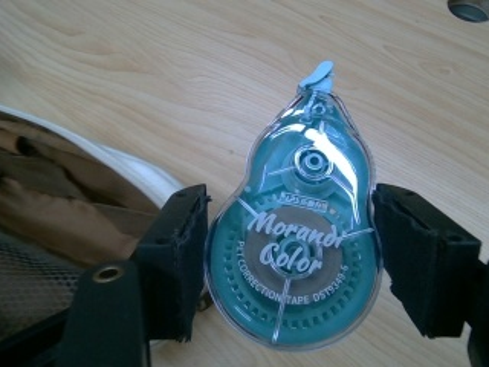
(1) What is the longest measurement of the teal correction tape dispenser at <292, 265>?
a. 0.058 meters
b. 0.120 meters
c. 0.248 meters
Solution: a. 0.058 meters
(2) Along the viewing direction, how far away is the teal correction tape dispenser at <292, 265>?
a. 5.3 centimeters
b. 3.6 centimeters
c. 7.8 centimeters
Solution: c. 7.8 centimeters
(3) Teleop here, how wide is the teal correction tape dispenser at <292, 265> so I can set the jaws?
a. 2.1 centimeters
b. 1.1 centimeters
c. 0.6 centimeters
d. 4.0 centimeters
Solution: d. 4.0 centimeters
